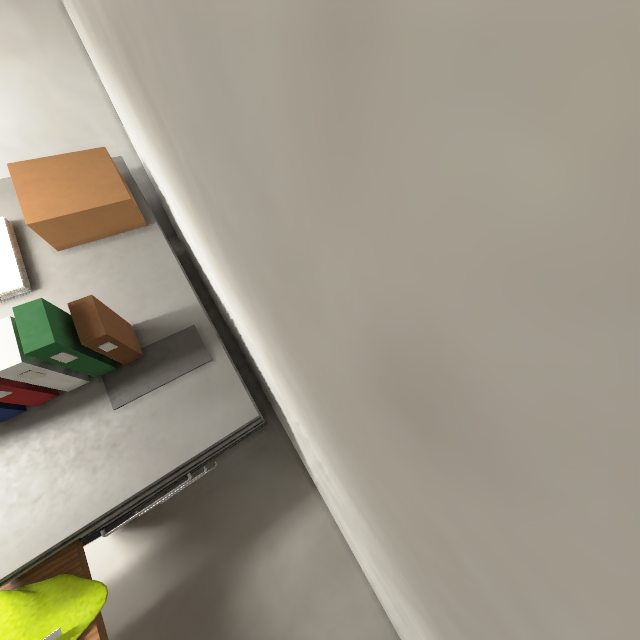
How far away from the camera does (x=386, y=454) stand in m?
0.282

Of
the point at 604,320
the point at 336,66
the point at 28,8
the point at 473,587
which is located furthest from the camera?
the point at 28,8

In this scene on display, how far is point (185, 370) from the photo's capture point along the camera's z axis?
53.25 inches

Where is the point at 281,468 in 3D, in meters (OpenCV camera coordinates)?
(-0.342, 1.319, 2.202)

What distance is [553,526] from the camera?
0.406 feet

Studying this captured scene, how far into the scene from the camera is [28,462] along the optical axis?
1.100 m

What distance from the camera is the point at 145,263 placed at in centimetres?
159.4

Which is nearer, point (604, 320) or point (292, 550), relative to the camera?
point (604, 320)

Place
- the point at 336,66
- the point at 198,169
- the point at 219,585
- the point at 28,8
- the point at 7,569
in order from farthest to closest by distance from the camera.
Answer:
the point at 219,585 > the point at 28,8 > the point at 7,569 > the point at 198,169 > the point at 336,66

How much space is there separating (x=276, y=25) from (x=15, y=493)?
180.4cm

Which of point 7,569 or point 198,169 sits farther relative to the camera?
point 7,569

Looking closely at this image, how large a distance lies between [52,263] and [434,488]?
219.4cm

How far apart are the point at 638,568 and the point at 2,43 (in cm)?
289.1

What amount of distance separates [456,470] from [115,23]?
861mm

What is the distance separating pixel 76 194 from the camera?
1.468 meters

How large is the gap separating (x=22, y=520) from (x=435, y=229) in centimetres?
179.3

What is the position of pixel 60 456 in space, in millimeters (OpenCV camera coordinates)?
(-1179, 620, 1126)

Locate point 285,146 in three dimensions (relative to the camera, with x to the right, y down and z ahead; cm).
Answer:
(-2.4, -12.0, 17.1)

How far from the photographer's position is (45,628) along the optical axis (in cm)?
112.9

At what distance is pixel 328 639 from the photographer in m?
1.805

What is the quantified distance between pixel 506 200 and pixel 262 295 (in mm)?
412

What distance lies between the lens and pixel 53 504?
105.7 centimetres

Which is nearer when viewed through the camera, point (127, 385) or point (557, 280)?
point (557, 280)
